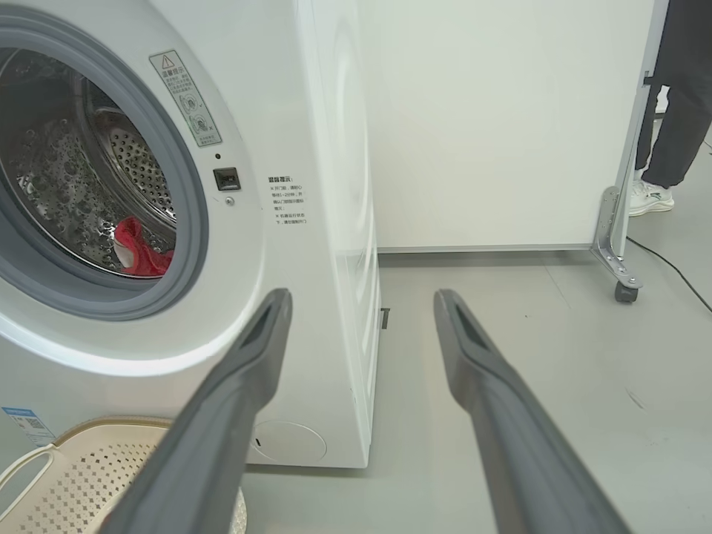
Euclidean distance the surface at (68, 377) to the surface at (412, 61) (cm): 82.9
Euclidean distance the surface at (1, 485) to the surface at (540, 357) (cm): 82.6
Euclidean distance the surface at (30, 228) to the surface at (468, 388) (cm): 58.4
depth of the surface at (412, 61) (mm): 794
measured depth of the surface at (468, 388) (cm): 8.3
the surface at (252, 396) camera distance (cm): 7.7
